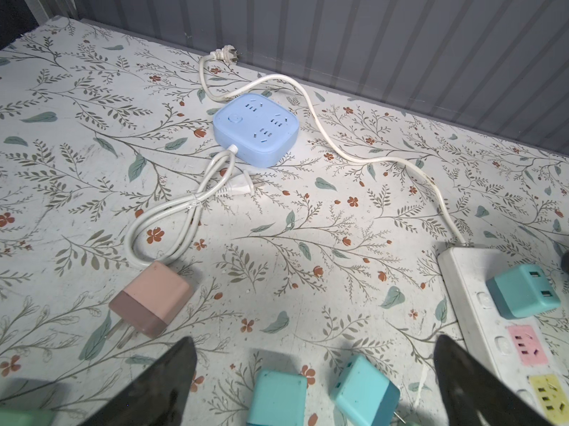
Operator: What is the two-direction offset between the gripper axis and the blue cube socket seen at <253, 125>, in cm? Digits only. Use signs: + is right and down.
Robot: [-7.7, -4.2]
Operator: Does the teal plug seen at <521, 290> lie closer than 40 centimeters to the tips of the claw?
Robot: yes
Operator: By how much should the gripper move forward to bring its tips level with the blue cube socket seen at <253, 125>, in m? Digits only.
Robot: 0.275
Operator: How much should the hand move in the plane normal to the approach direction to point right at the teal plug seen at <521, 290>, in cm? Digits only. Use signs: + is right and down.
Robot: [20.5, 8.1]
